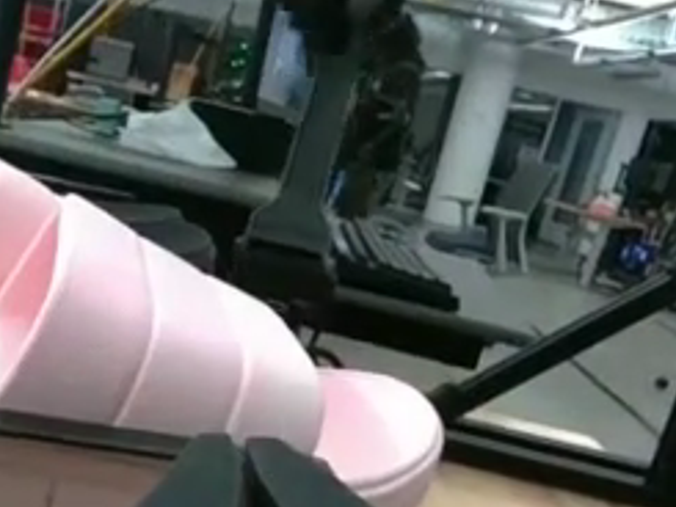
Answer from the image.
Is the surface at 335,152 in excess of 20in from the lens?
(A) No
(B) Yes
B
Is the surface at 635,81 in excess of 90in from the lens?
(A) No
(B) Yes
B
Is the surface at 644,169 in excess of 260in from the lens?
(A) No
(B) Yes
A
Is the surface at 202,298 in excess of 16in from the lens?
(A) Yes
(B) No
B
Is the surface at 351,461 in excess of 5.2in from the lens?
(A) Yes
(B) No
A
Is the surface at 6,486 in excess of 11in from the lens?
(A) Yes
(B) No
B
